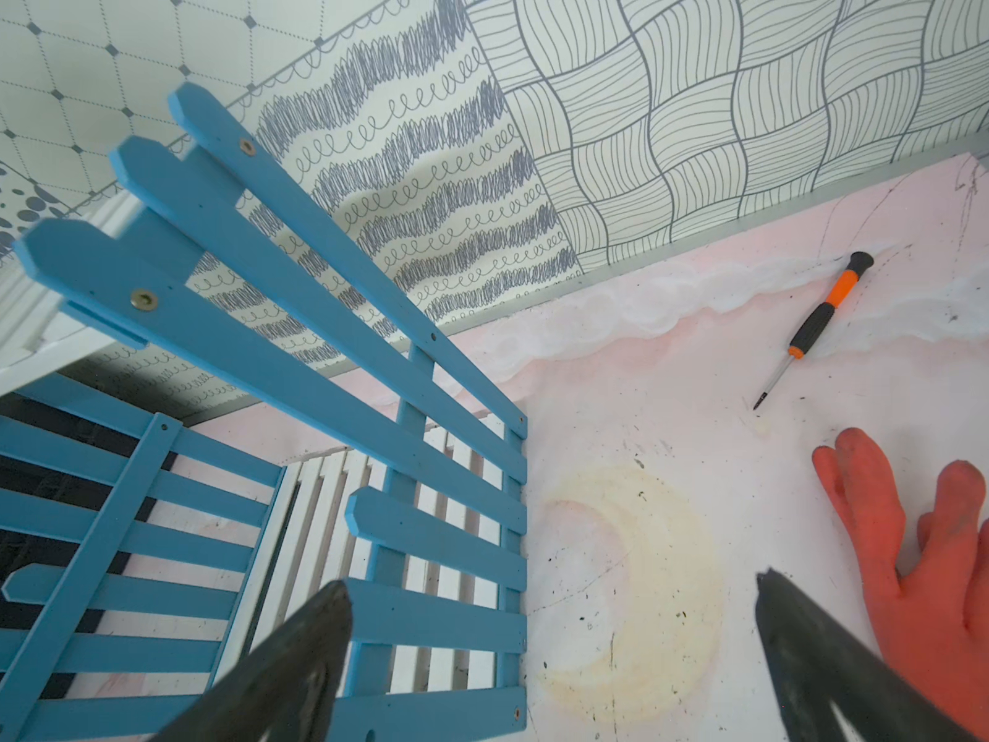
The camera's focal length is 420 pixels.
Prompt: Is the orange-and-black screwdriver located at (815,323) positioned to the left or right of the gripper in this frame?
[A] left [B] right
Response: B

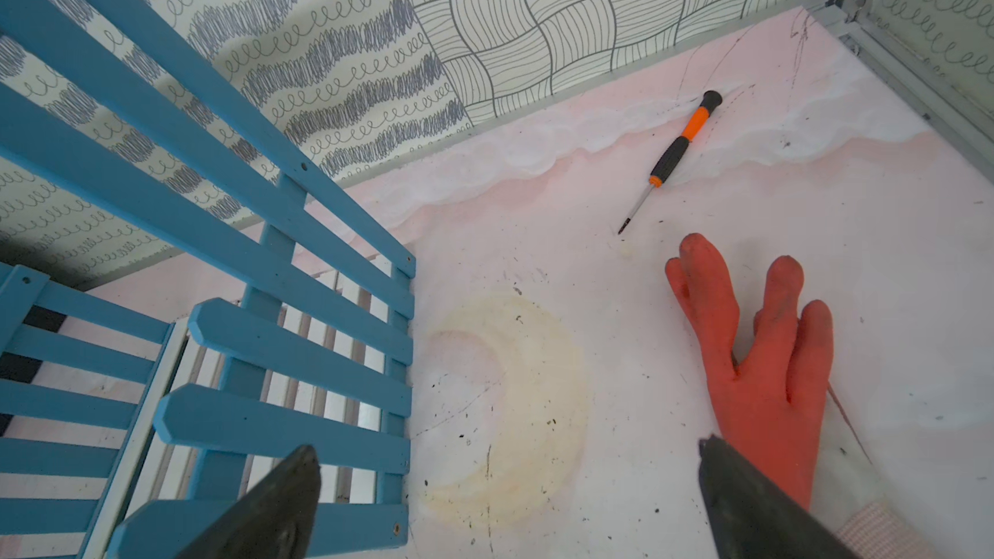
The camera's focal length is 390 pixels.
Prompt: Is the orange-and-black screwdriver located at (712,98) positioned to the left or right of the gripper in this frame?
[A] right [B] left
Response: A

